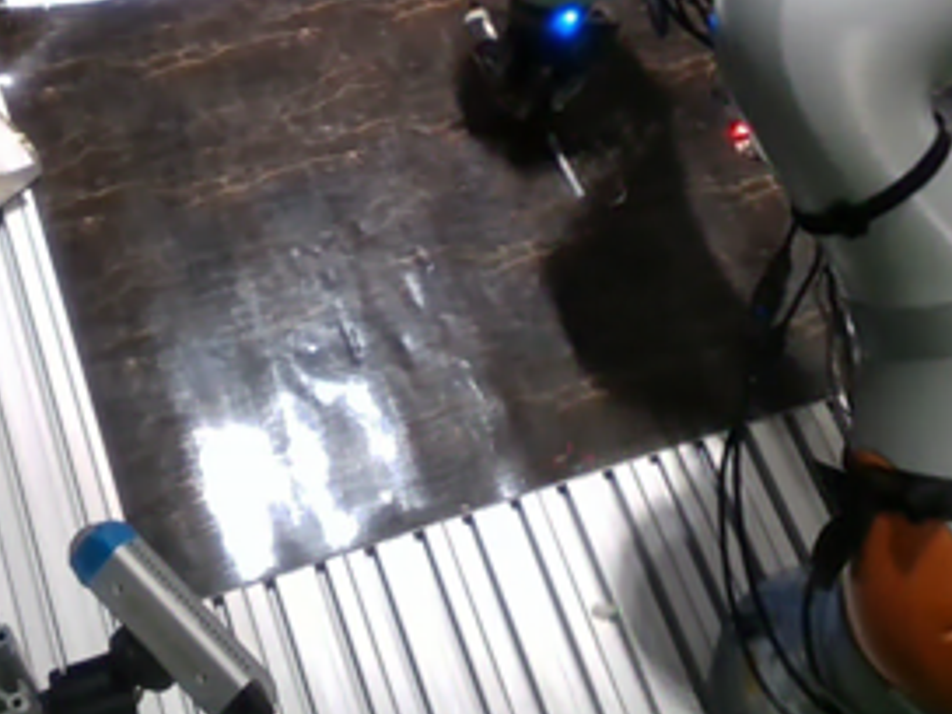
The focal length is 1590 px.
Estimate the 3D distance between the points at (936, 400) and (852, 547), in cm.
11.1
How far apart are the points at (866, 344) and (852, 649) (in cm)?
19.2
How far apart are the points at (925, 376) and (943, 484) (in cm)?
6.6
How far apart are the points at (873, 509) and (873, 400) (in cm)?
6.7
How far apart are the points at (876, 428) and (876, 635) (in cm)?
12.7
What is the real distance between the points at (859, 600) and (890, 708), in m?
0.072
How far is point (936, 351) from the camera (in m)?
0.953
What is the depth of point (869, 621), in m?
0.982
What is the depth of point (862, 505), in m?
0.991
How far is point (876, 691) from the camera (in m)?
0.993
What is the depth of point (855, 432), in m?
1.007
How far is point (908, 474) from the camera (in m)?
0.966
